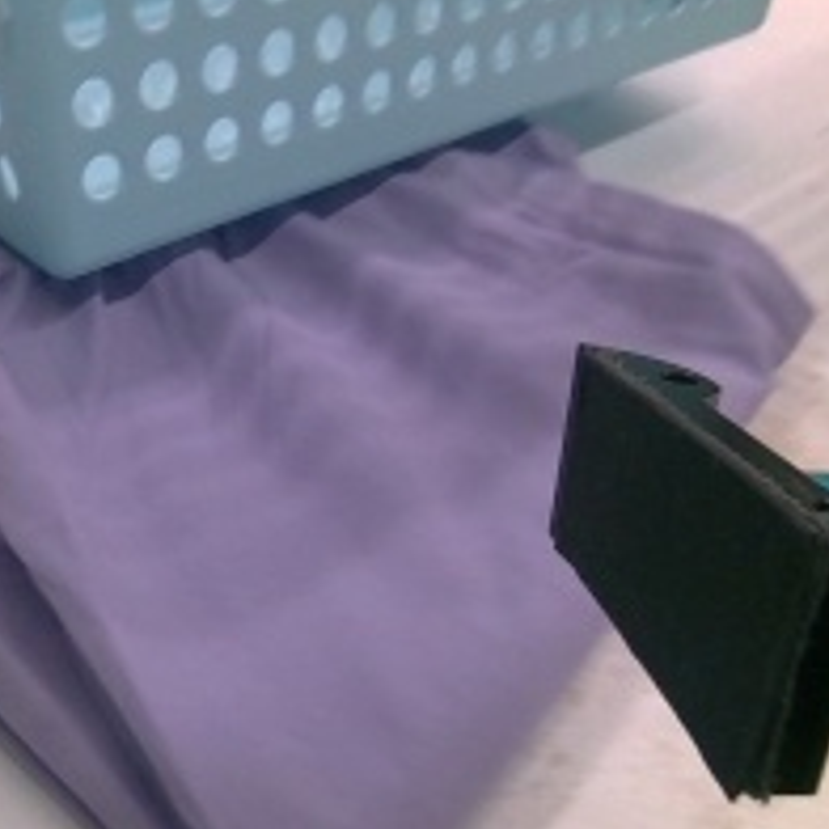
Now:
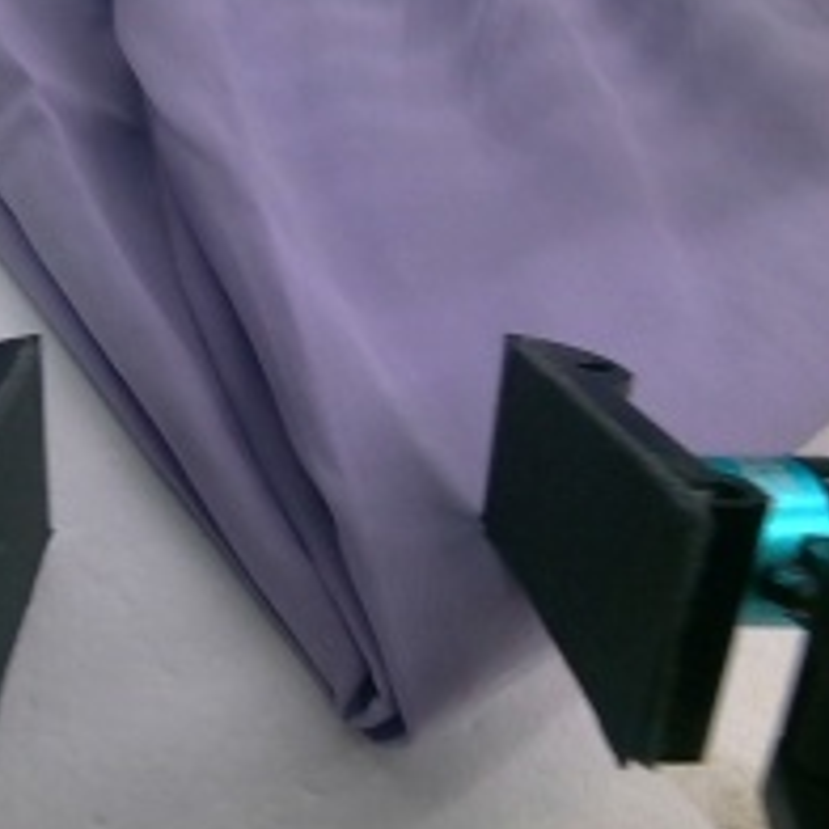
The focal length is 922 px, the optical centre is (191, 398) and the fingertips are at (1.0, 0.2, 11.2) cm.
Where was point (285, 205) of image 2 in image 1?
[119, 580]
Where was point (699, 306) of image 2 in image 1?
[480, 567]
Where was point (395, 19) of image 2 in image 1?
[198, 401]
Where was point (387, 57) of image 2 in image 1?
[195, 434]
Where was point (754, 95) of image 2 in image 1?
[493, 378]
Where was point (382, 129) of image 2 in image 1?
[200, 508]
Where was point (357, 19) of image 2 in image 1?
[168, 410]
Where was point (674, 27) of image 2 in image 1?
[416, 342]
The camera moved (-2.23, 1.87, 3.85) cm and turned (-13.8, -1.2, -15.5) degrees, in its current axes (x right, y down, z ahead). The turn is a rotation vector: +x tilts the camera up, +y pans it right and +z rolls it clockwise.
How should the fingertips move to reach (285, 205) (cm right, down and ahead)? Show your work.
Match in image 1: (119, 580)
Lens distortion: small
With the camera's turn undone = (119, 580) rotated by (13.8, 1.2, 15.5) degrees = (124, 335)
Parallax in x = 124 - 285 = -161 px
Pixels from centre = 124 - 191 = -67 px
Depth = (focal length · move right - pixels from centre · move ahead) / parallax = (922 · (-2.23) - (-67) · 3.85) / (-161) = (-2056.06 - (-257.95)) / (-161) = -1798.11 / (-161) = 11.2 cm
Right of the camera = (x - centre x) · depth / focal length = (285 - 191) · 11.2 / 922 = 1.1 cm
Down from the camera = (y - centre y) · depth / focal length = (205 - 398) · 11.2 / 922 = -2.3 cm
From the fingertips = (right, down, depth) - fingertips = (1.1, -2.3, 11.2) - (1.0, 0.2, 11.2) = (0.1, -2.5, 0.0) cm
Between the fingers? no
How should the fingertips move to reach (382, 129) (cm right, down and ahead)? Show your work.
Match in image 1: (200, 508)
Lens distortion: small
With the camera's turn undone = (200, 508) rotated by (13.8, 1.2, 15.5) degrees = (219, 289)
Parallax in x = 219 - 382 = -163 px
Pixels from centre = 219 - 191 = 28 px
Depth = (focal length · move right - pixels from centre · move ahead) / parallax = (922 · (-2.23) - 28 · 3.85) / (-163) = (-2056.06 - 107.8) / (-163) = -2163.86 / (-163) = 13.3 cm
Right of the camera = (x - centre x) · depth / focal length = (382 - 191) · 13.3 / 922 = 2.8 cm
Down from the camera = (y - centre y) · depth / focal length = (129 - 398) · 13.3 / 922 = -3.9 cm
From the fingertips = (right, down, depth) - fingertips = (2.8, -3.9, 13.3) - (1.0, 0.2, 11.2) = (1.8, -4.1, 2.1) cm
Between the fingers? no
